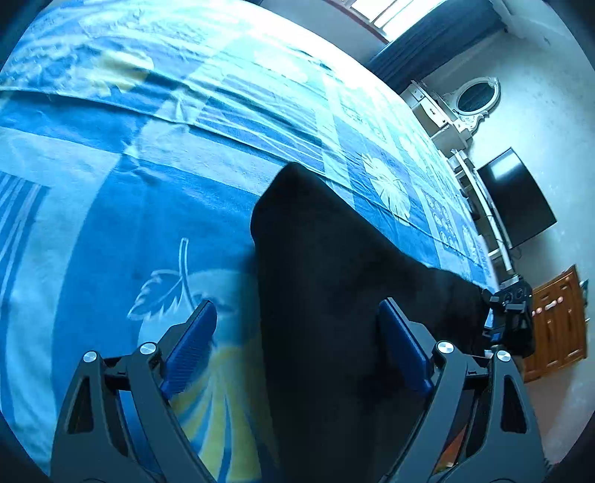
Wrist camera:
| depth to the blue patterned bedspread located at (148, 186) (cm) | 12.7 |
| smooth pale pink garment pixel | Not in view. |
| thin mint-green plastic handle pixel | Can't see any thin mint-green plastic handle. |
